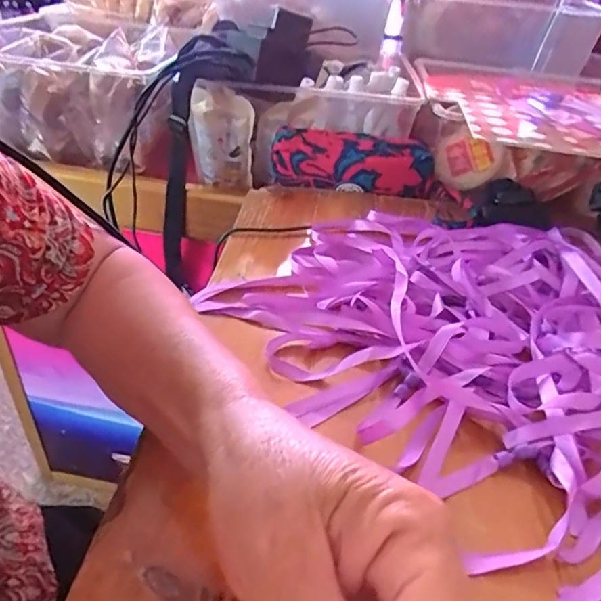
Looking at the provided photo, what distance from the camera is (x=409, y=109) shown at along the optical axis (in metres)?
0.616

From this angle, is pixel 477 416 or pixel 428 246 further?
pixel 428 246

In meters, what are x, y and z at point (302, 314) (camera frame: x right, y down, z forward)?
(0.001, 0.011, 0.392)

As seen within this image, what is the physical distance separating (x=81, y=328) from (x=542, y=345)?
29.8 centimetres

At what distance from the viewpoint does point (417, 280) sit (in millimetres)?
405

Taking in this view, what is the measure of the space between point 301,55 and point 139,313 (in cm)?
48.5

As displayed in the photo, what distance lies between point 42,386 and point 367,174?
2.236 feet

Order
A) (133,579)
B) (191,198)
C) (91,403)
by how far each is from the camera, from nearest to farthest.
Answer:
(133,579)
(191,198)
(91,403)

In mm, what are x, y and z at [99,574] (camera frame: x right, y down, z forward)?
(-94, 128, 241)

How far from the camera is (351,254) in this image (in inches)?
17.75

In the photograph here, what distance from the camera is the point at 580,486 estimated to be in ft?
0.883

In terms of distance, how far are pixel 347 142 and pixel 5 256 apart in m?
0.398

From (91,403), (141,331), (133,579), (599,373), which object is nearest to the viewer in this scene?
(133,579)

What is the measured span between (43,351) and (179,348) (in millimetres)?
764

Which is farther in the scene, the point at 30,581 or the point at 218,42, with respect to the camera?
the point at 218,42

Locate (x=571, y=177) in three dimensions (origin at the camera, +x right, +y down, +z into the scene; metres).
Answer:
(0.311, -0.141, 0.591)

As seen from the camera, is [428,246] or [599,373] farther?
[428,246]

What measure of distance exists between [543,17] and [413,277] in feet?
2.060

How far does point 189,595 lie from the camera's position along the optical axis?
0.232 m

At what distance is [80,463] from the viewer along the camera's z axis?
992 millimetres

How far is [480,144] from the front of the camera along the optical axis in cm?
58.2

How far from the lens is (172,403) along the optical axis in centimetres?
22.6

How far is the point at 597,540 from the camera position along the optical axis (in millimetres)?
261
